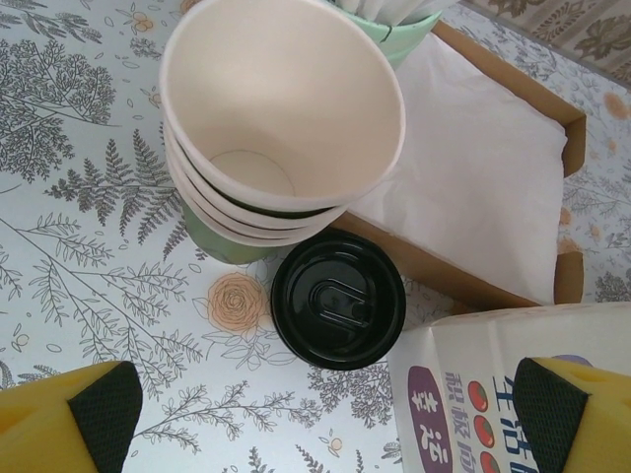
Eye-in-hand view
Please tell me how far I should go up or down in the gripper's own frame to center on the green cup at pixel (395, 41). [centimetres] Answer in a sentence.
From the hand camera's perspective, the green cup at pixel (395, 41) is offset from the gripper centerline by 7.6 centimetres up.

What is the forward (approach-axis) distance from the jaw tips to the black lid at pixel (338, 293), in centimetres? Answer in a sentence.
The fingertips would come level with the black lid at pixel (338, 293) after a forward move of 15.5 centimetres.

How far must I translate sideways so my jaws align with the cardboard tray at pixel (415, 263), in centimetres? Answer in a sentence.
Measured sideways from the fingers, the position of the cardboard tray at pixel (415, 263) is 6.8 centimetres right.

Tell me the sideways distance I'd have to cover to line up with the green cup at pixel (395, 41). [centimetres] Answer in a sentence.
The left-right offset of the green cup at pixel (395, 41) with respect to the end effector is 3.2 centimetres right.

Compute the lateral displacement of the black lid at pixel (338, 293) from the center of the fingertips. [centimetres] Answer in a sentence.
The side offset from the fingertips to the black lid at pixel (338, 293) works out to 1.1 centimetres right.

